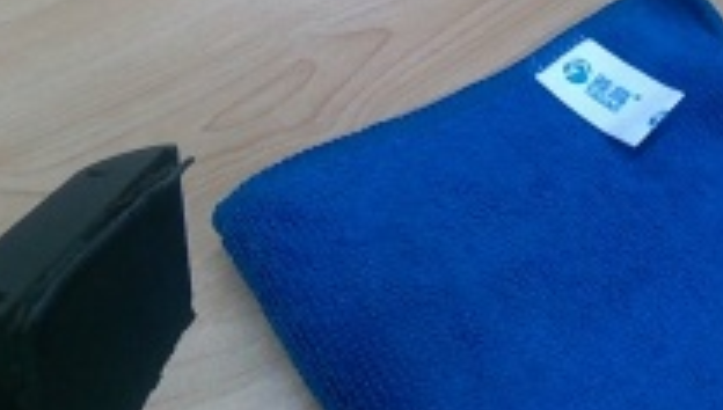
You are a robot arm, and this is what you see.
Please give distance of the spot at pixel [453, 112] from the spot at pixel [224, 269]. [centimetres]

around 7.1 cm

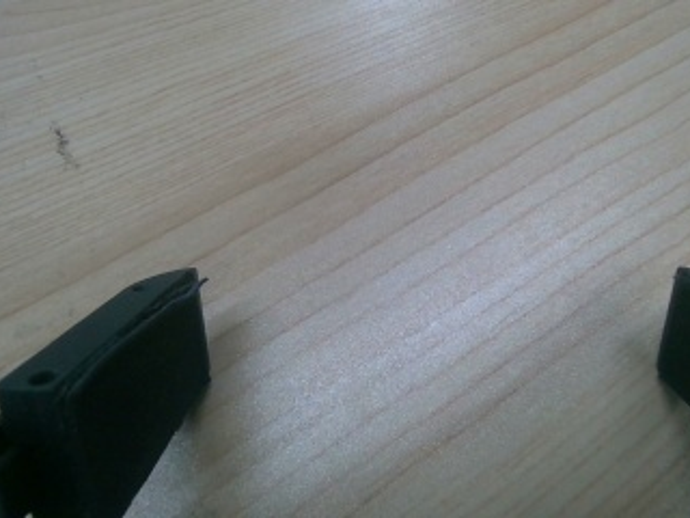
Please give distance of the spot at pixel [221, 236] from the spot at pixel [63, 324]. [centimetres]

around 3.8 cm

